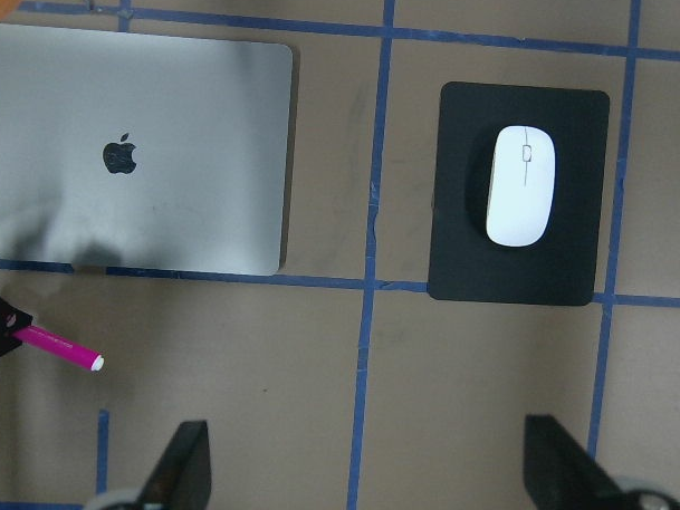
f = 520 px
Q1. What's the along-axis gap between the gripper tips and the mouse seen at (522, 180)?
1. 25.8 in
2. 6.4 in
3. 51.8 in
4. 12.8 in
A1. 4

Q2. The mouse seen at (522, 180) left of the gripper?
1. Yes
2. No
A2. 2

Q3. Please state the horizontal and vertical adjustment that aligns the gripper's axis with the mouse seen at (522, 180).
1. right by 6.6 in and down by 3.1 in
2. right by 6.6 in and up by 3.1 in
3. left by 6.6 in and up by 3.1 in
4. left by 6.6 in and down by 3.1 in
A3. 2

